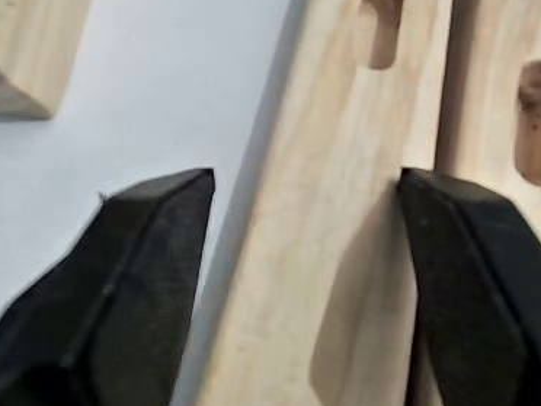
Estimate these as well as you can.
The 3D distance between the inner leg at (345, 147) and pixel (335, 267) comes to 3 cm.
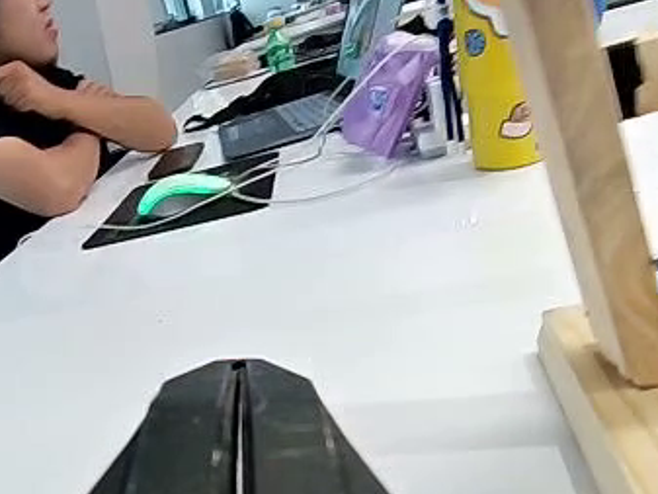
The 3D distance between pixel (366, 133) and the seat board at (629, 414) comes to 55 cm.
